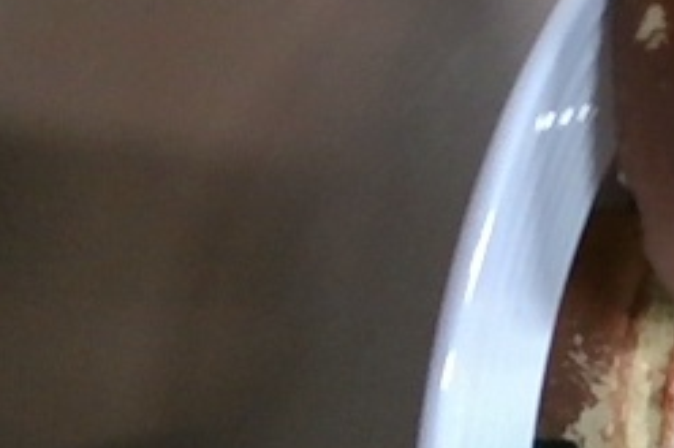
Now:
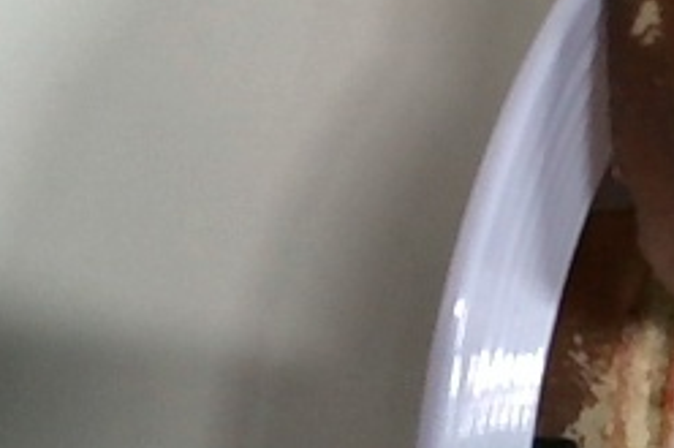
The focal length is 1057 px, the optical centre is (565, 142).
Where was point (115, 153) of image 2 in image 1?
out of view
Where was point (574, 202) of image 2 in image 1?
moved
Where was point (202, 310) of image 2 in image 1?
out of view
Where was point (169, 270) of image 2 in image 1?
out of view
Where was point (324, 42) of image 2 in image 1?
out of view
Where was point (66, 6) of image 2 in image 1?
out of view
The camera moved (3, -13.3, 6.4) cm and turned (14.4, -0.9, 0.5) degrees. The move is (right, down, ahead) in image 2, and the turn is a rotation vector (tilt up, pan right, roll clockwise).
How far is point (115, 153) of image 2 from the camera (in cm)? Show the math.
Same point in image 1: out of view, so can't triangulate
Estimated depth: about 15.0 cm
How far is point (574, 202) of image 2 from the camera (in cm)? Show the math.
Same point in image 1: it moved, so can't triangulate
Estimated depth: about 13.2 cm
